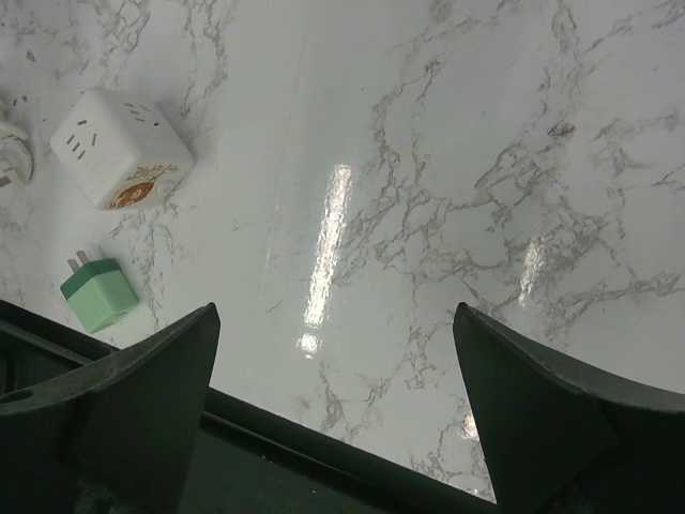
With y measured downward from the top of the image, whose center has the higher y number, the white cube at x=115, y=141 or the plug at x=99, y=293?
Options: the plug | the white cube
the plug
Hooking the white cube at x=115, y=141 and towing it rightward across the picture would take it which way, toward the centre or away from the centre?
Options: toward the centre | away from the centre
toward the centre
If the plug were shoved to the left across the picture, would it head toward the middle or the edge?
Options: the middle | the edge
the edge
